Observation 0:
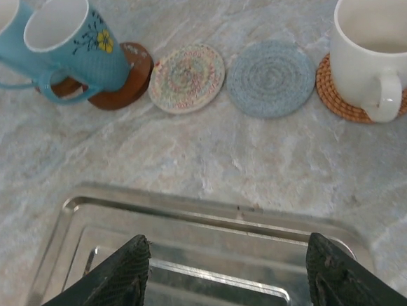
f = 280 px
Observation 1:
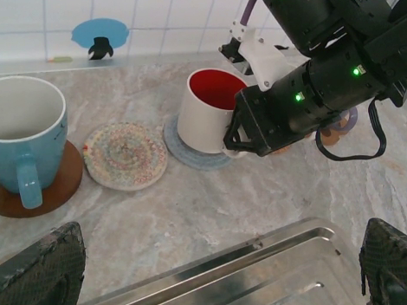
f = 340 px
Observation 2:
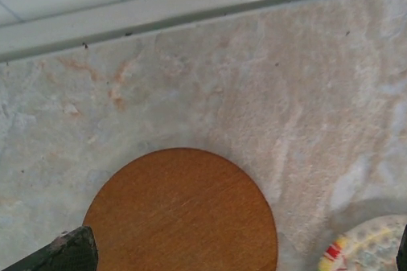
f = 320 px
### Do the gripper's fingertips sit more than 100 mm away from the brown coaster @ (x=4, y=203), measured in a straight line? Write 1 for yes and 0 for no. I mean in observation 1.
1

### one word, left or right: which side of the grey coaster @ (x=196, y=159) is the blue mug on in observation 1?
left

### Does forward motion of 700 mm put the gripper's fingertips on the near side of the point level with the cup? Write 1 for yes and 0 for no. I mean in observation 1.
0

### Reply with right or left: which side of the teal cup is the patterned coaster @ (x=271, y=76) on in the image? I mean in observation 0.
right

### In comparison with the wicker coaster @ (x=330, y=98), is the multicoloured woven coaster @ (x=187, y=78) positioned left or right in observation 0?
left

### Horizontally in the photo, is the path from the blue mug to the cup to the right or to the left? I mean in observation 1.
right

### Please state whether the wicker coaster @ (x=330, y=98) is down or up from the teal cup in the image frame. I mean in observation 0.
down

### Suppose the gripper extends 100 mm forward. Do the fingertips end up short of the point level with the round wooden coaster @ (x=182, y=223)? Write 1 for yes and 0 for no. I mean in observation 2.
0

